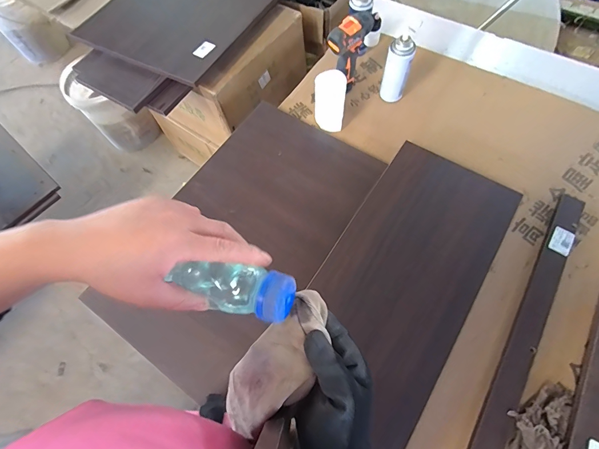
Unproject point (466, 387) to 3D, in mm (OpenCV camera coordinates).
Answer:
(323, 314, 637)

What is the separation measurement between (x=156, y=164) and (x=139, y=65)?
0.809m

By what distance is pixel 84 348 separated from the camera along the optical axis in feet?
4.318

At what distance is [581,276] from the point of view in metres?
0.724

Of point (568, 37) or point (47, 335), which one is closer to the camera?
point (47, 335)

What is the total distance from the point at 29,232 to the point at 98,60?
43.73 inches

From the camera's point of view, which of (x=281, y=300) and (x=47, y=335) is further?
(x=47, y=335)

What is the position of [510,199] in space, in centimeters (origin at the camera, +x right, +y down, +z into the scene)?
(48.7, -5.7, 76.1)

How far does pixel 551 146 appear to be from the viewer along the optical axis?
34.67 inches

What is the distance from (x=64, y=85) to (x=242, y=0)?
97.0 centimetres

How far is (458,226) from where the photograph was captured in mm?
715

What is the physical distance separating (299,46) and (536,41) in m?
0.942

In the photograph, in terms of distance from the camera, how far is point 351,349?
0.291 metres

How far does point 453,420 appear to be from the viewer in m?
0.617

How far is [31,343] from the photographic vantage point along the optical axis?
4.251 ft

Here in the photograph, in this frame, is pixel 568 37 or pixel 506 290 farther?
pixel 568 37

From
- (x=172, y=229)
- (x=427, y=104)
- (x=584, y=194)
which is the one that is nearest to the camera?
(x=172, y=229)

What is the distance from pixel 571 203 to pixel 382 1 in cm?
88.6

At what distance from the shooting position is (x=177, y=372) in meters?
0.810

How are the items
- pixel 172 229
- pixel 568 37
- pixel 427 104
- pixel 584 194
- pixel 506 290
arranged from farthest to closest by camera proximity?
pixel 568 37
pixel 427 104
pixel 584 194
pixel 506 290
pixel 172 229

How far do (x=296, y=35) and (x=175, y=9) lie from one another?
0.408 m

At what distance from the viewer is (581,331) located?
2.183ft

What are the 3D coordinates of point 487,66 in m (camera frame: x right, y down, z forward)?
(0.604, -0.507, 1.059)
